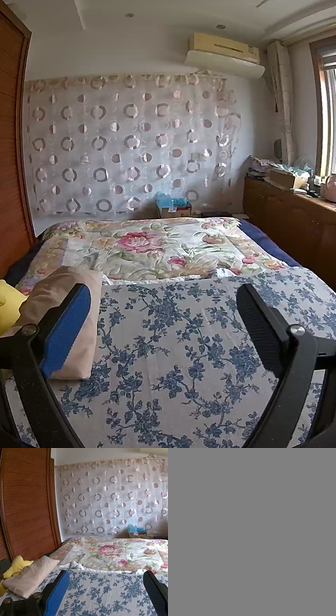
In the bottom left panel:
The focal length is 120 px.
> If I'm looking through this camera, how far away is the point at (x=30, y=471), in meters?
The camera is 0.951 meters from the point at (x=30, y=471).
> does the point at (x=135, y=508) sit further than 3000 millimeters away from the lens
no
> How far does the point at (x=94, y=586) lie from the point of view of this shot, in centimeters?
38.0 centimeters.
